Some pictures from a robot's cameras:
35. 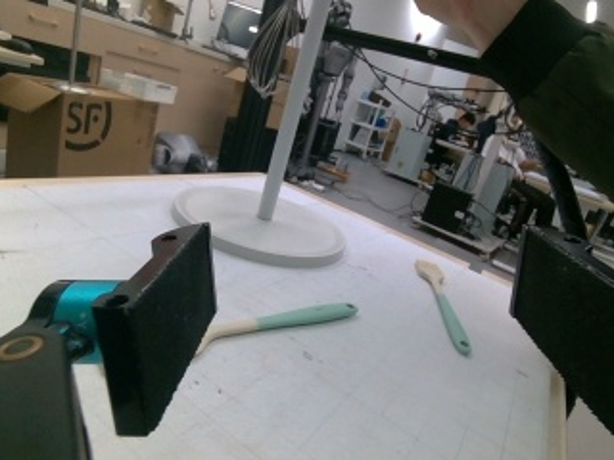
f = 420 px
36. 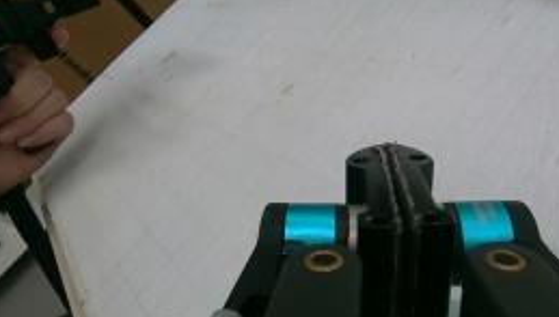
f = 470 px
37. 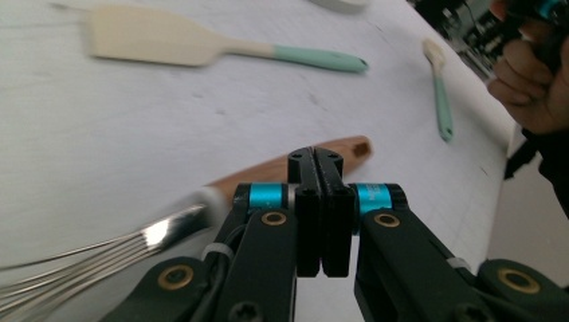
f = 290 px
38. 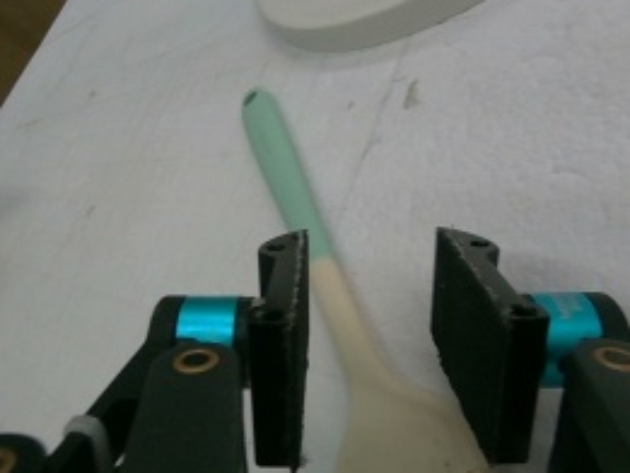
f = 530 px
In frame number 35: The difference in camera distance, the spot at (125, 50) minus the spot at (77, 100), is 1.01 metres.
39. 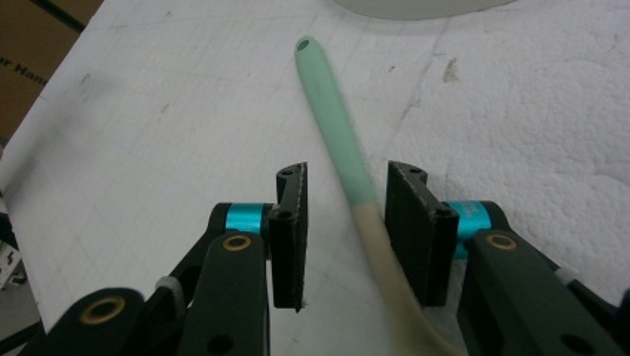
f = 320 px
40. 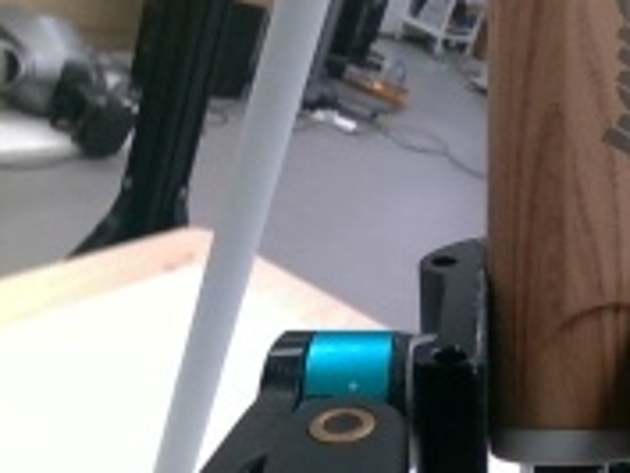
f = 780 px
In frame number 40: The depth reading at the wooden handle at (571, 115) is 0.08 metres.
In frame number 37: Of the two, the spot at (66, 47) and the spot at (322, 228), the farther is the spot at (66, 47).
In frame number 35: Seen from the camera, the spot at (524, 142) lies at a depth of 3.30 metres.
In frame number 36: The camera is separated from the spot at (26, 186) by 0.46 metres.
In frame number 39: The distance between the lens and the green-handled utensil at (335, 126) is 0.14 metres.
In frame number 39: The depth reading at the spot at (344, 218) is 0.12 metres.
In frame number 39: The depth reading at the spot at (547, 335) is 0.04 metres.
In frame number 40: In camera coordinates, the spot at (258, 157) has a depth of 0.32 metres.
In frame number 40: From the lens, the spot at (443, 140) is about 3.68 metres away.
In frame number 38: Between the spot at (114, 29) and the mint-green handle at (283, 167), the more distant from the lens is the spot at (114, 29).
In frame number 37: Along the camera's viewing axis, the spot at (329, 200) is 0.08 metres out.
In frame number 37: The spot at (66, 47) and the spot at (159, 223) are 0.09 metres apart.
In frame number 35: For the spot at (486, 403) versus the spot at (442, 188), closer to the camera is the spot at (486, 403).
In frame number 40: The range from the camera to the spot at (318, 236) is 2.35 metres.
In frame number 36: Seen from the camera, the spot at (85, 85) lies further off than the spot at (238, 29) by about 1.54 metres.
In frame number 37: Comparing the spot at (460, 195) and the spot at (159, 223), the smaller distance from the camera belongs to the spot at (159, 223).
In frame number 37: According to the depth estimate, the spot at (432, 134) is 0.27 metres from the camera.
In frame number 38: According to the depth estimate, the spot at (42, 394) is 0.23 metres from the camera.
